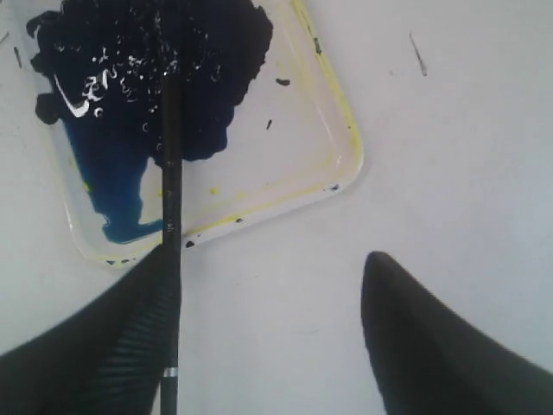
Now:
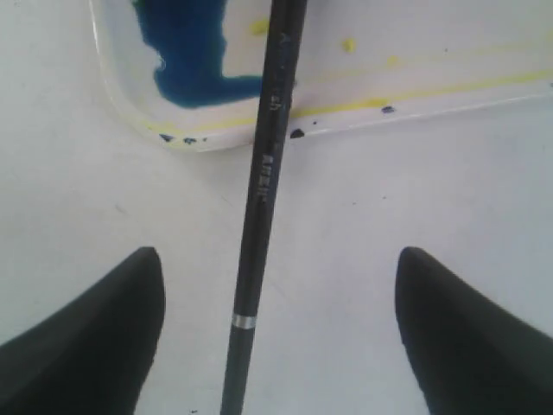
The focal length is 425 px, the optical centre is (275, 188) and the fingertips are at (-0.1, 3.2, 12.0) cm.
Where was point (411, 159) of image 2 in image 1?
[262, 247]
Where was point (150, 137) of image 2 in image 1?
[100, 264]
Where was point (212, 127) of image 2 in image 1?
[138, 251]
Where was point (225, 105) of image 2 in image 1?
[145, 236]
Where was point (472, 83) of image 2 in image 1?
[285, 197]
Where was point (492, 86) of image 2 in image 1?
[297, 196]
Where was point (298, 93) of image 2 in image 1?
[187, 222]
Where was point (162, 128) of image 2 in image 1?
[108, 257]
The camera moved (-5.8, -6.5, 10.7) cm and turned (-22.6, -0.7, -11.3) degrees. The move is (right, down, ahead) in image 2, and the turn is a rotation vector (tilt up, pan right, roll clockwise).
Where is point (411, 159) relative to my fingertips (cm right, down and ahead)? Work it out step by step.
Same point in image 1: (262, 247)
Lens distortion: small
With the camera's turn undone = (262, 247) rotated by (22.6, 0.7, 11.3) degrees = (272, 74)
Disparity in x = 272 - 411 = -139 px
Pixels from centre = 272 - 275 = -3 px
Depth = (focal length * move right - pixels from centre * move ahead) / disparity = (425 * (-5.8) - (-3) * 10.7) / (-139) = (-2465 - (-32.1)) / (-139) = -2432.9 / (-139) = 17.5 cm
Right of the camera = (x - centre x) * depth / focal length = (411 - 275) * 17.5 / 425 = 5.6 cm
Down from the camera = (y - centre y) * depth / focal length = (159 - 188) * 17.5 / 425 = -1.2 cm
Offset = (right, down, depth) - fingertips = (5.6, -1.2, 17.5) - (-0.1, 3.2, 12.0) = (5.7, -4.4, 5.5) cm
Between the fingers? no
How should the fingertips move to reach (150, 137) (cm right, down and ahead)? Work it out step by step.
Same point in image 1: (100, 264)
Lens distortion: small
With the camera's turn undone = (100, 264) rotated by (22.6, 0.7, 11.3) degrees = (107, 59)
Disparity in y = 59 - 137 = -78 px
Pixels from centre = 59 - 188 = -129 px
Depth = (focal length * move down - pixels from centre * move ahead) / disparity = (425 * (-6.5) - (-129) * 10.7) / (-78) = (-2762.5 - (-1380.3)) / (-78) = -1382.2 / (-78) = 17.7 cm
Right of the camera = (x - centre x) * depth / focal length = (150 - 275) * 17.7 / 425 = -5.2 cm
Down from the camera = (y - centre y) * depth / focal length = (137 - 188) * 17.7 / 425 = -2.1 cm
Offset = (right, down, depth) - fingertips = (-5.2, -2.1, 17.7) - (-0.1, 3.2, 12.0) = (-5.1, -5.3, 5.7) cm
Between the fingers? no
